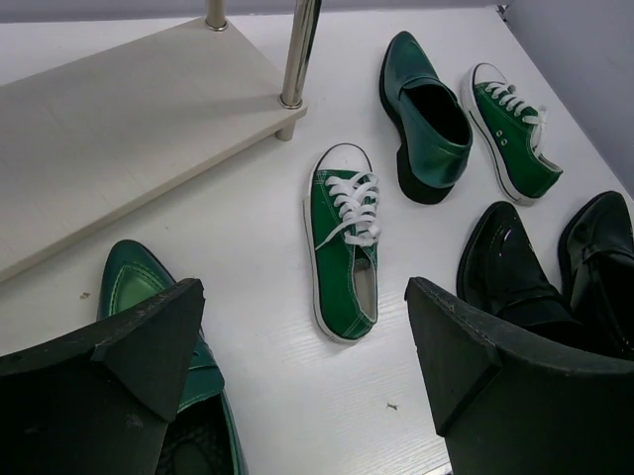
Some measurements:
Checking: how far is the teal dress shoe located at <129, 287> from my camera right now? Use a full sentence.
The camera's distance to the teal dress shoe located at <129, 287> comes out to 0.365 meters.
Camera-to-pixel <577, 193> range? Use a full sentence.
Pixel <577, 193> is at a depth of 0.621 meters.
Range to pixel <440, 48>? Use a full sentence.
The camera's distance to pixel <440, 48> comes out to 0.706 meters.
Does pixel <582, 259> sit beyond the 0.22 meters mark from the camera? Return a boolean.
True
